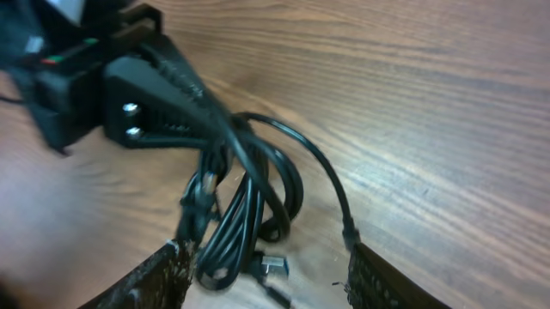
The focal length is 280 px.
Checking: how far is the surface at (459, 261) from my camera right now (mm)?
Around 241 mm.

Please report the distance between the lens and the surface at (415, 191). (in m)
The depth is 0.260 m.

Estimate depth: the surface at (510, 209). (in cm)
Its depth is about 23.9 cm.

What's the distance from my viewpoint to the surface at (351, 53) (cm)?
That's 30.2 cm.

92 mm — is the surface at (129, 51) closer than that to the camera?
No.

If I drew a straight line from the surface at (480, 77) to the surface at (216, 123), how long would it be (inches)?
My estimate is 10.2 in.

